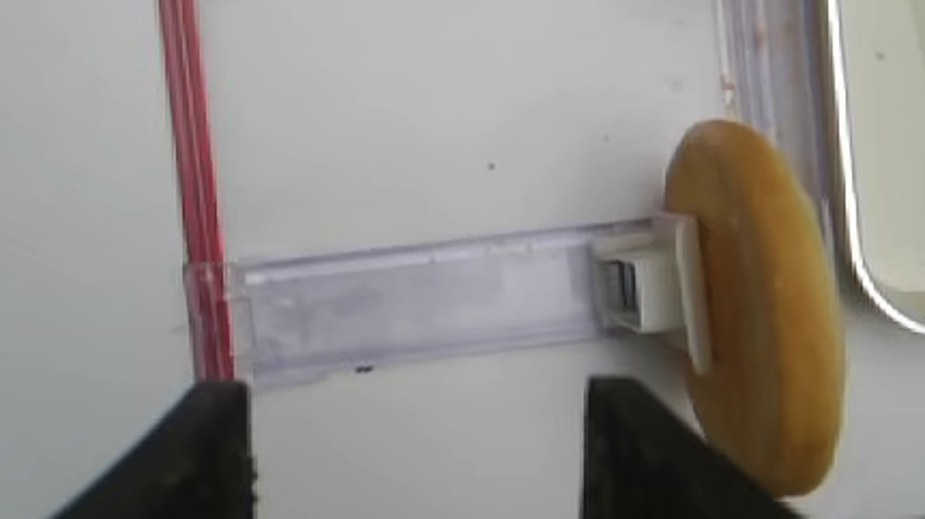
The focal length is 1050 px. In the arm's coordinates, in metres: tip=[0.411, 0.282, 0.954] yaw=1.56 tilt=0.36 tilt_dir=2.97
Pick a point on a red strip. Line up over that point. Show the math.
Red strip: pixel (211, 335)
Going straight down, the gripper lands at: (373, 290)
Error right in the image: about -0.048 m
Error up in the image: about -0.013 m
Image right, in the arm's axes = (cos(yaw), sin(yaw)) = (cos(1.56), sin(1.56)) = (0.011, 1.000)
Image up, in the arm's axes = (-sin(yaw), cos(yaw)) = (-1.000, 0.011)
Move = error right * image right + error up * image up = -0.048 * (0.011, 1.000) + (-0.013) * (-1.000, 0.011) = (0.012, -0.048) m
Goal = tip + move = (0.411, 0.282) + (0.012, -0.048) = (0.423, 0.234) m
Length of the move = sqrt(0.012^2 + (-0.048)^2) = 0.049 m
Already lined up (within 0.02 m)? 0.049 >= 0.02, so no
